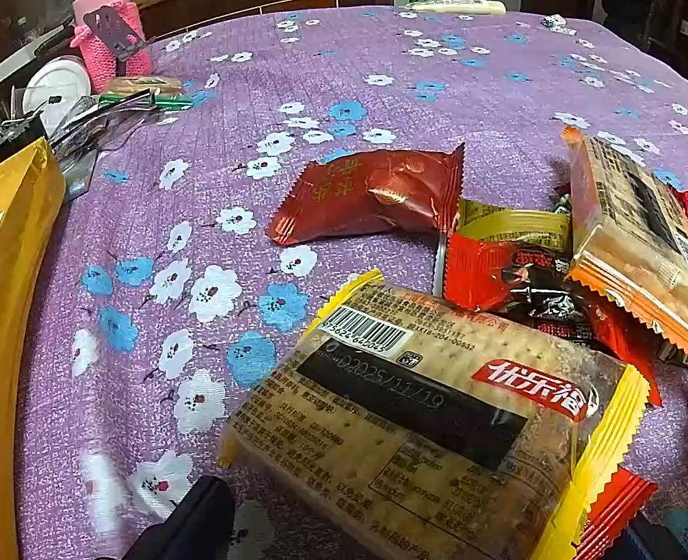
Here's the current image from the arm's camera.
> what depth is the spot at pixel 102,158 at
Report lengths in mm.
Around 280 millimetres.
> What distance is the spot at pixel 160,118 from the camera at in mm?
Around 313 millimetres.
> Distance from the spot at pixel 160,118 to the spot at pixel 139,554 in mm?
Around 333 millimetres.
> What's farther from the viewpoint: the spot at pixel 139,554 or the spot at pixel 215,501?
The spot at pixel 215,501.
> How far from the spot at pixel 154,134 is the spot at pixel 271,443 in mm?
Around 279 millimetres.
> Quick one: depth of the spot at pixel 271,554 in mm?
Around 93 millimetres.
